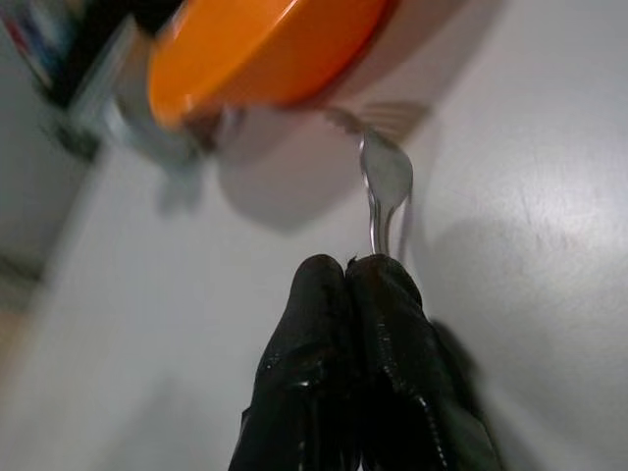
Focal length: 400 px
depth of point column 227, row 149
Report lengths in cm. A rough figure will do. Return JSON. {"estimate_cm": 24}
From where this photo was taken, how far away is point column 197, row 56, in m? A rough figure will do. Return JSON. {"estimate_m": 0.25}
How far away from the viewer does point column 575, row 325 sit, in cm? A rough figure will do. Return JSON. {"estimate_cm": 9}
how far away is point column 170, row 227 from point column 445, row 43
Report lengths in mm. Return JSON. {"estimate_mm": 195}
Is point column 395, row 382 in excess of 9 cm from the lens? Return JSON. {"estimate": false}
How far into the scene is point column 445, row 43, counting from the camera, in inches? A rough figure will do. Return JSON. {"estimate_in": 6}
